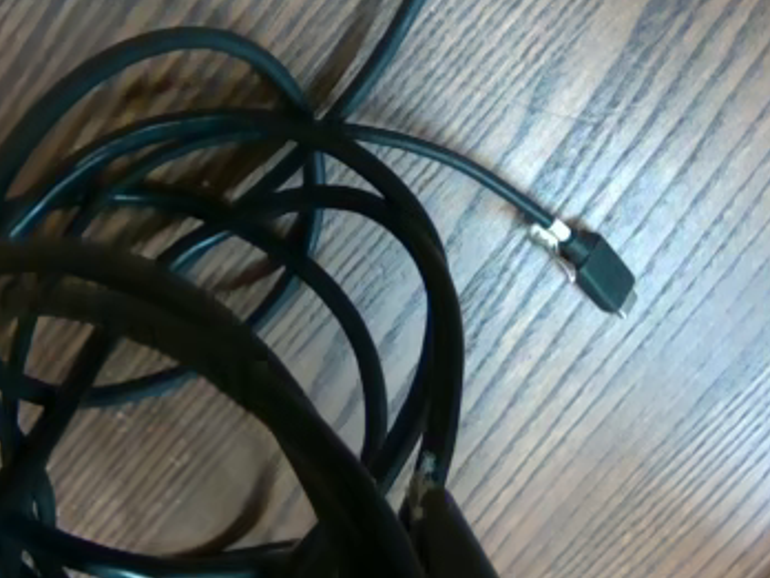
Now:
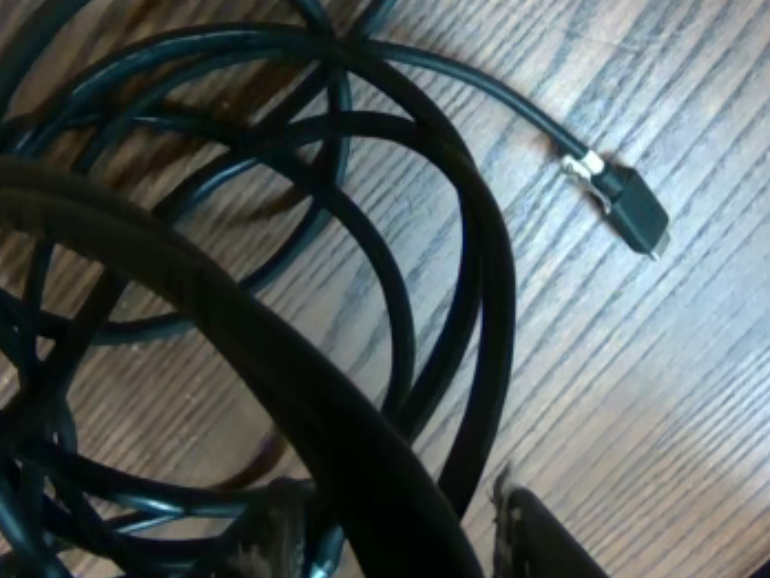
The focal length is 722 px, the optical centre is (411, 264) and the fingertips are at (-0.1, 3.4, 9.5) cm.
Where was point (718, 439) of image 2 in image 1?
[692, 485]
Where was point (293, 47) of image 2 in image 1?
[269, 129]
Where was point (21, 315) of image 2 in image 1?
[7, 382]
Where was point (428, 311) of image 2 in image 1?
[404, 370]
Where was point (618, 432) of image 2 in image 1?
[594, 482]
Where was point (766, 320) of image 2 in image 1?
[733, 369]
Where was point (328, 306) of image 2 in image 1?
[308, 369]
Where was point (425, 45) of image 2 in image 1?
[394, 123]
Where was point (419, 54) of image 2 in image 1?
[387, 133]
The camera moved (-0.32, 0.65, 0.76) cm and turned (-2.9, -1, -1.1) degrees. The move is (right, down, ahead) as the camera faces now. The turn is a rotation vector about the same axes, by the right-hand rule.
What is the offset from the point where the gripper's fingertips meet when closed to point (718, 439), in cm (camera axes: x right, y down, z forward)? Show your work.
Match in image 1: (692, 485)
Lens distortion: small
Without the rotation = (692, 485) rotated by (2.9, 1, 1.1) degrees = (699, 452)
Parallax in x = 699 − 718 = -19 px
Pixels from centre = 699 − 411 = 288 px
Depth = (focal length × move right − pixels from centre × move ahead) / parallax = (722 × (-0.32) − 288 × 0.76) / (-19) = (-231.04 − 218.88) / (-19) = -449.92 / (-19) = 23.7 cm
Right of the camera = (x − centre x) × depth / focal length = (718 − 411) × 23.7 / 722 = 10.1 cm
Down from the camera = (y − centre y) × depth / focal length = (439 − 264) × 23.7 / 722 = 5.7 cm
From the fingertips = (right, down, depth) − fingertips = (10.1, 5.7, 23.7) − (-0.1, 3.4, 9.5) = (10.2, 2.3, 14.2) cm
Would closing now pinch that exact spot? no
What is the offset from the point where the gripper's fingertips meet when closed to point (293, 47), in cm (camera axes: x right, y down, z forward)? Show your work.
Match in image 1: (269, 129)
Lens distortion: small
Without the rotation = (269, 129) rotated by (2.9, 1, 1.1) degrees = (284, 89)
Parallax in y = 89 − 47 = 42 px
Pixels from centre = 89 − 264 = -175 px
Depth = (focal length × move down − pixels from centre × move ahead) / parallax = (722 × 0.65 − (-175) × 0.76) / 42 = (469.3 − (-133)) / 42 = 602.3 / 42 = 14.3 cm
Right of the camera = (x − centre x) × depth / focal length = (293 − 411) × 14.3 / 722 = -2.3 cm
Down from the camera = (y − centre y) × depth / focal length = (47 − 264) × 14.3 / 722 = -4.3 cm
From the fingertips = (right, down, depth) − fingertips = (-2.3, -4.3, 14.3) − (-0.1, 3.4, 9.5) = (-2.2, -7.7, 4.8) cm
Would closing now pinch that exact spot? no
